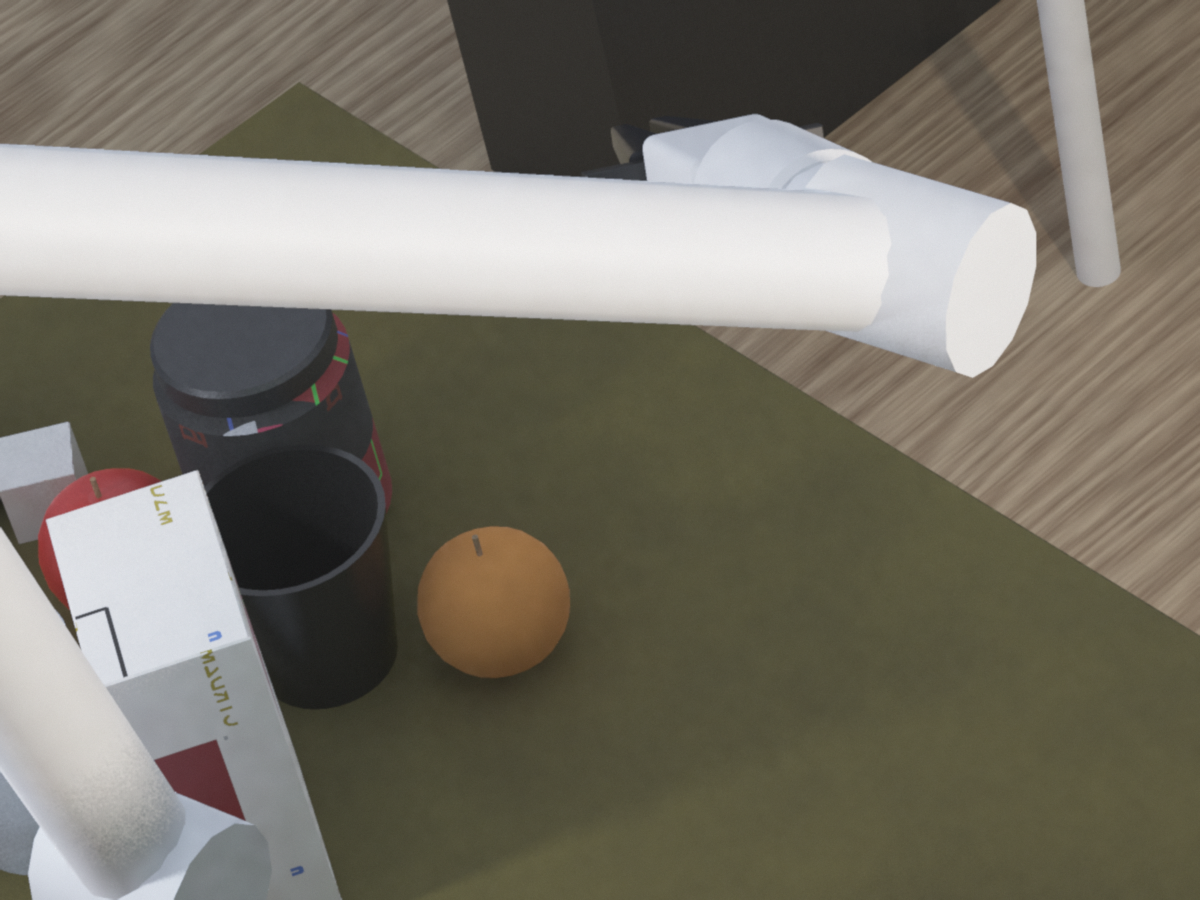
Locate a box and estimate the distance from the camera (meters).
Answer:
(190, 666), 1.677 meters

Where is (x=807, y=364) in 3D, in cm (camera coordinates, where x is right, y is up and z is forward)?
(13.1, 5.4, 291.7)

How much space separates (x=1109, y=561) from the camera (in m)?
2.752

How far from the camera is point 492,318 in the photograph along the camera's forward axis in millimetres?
2024

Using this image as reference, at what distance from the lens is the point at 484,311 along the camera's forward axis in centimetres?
139.7

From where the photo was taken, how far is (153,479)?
1.916m

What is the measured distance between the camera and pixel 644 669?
1.861 meters

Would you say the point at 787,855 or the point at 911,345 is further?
the point at 787,855

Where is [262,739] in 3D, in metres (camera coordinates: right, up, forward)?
(-0.125, -0.108, 1.712)

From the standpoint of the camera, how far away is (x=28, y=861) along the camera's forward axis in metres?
1.836

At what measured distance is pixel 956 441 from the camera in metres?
2.846

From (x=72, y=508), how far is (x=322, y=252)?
1.857ft

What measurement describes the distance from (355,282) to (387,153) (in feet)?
2.473

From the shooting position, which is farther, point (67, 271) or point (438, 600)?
point (438, 600)

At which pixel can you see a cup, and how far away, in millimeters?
[303,541], 1894 millimeters

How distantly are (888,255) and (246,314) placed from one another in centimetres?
50.8

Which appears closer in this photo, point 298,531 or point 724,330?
point 298,531

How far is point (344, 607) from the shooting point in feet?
6.005

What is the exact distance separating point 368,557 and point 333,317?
0.116 m
